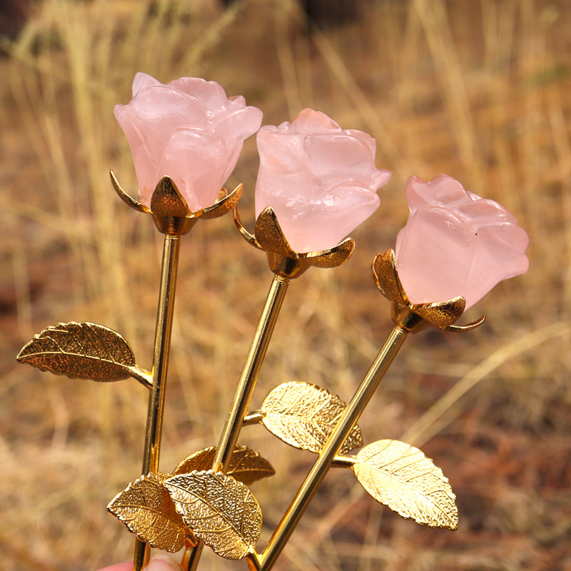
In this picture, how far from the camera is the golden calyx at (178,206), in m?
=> Somewhere near 0.27m.
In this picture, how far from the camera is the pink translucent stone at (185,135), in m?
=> Somewhere near 0.27m.
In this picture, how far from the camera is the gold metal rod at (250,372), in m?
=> Somewhere near 0.28m.
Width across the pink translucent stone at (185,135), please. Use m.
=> Something like 0.04m.
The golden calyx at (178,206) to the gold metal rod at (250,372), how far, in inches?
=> ~2in
